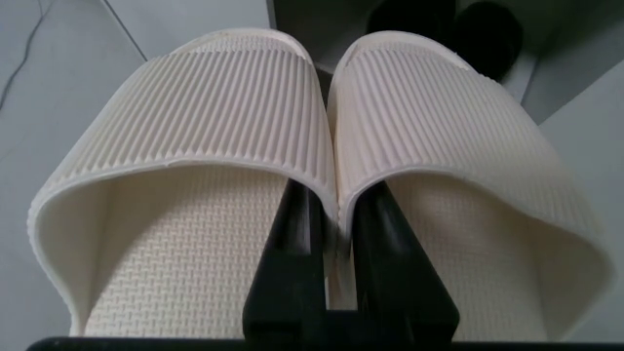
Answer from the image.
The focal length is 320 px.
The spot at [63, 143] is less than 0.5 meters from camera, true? No
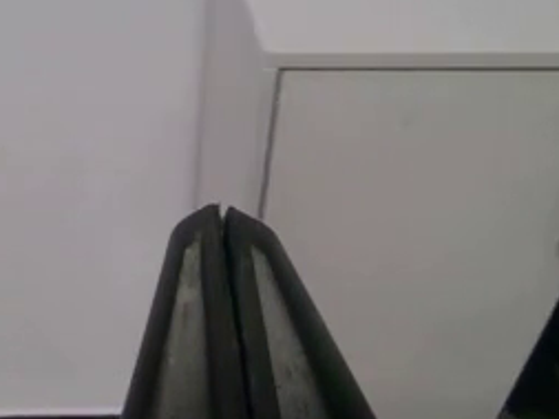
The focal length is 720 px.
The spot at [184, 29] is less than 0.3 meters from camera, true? No
